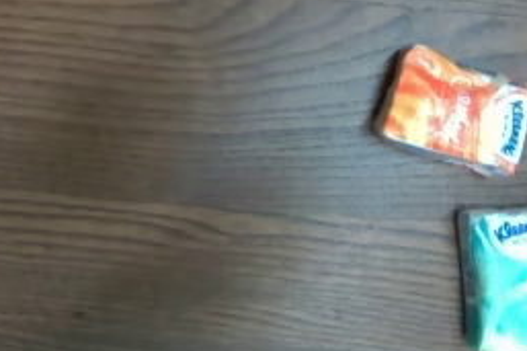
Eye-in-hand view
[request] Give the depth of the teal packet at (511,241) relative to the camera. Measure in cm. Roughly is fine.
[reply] 35 centimeters.
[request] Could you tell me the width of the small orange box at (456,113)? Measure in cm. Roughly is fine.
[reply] 5 centimeters.
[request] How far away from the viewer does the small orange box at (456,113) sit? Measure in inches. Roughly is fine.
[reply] 14 inches.
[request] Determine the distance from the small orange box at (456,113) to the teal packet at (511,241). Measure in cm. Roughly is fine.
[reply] 7 centimeters.
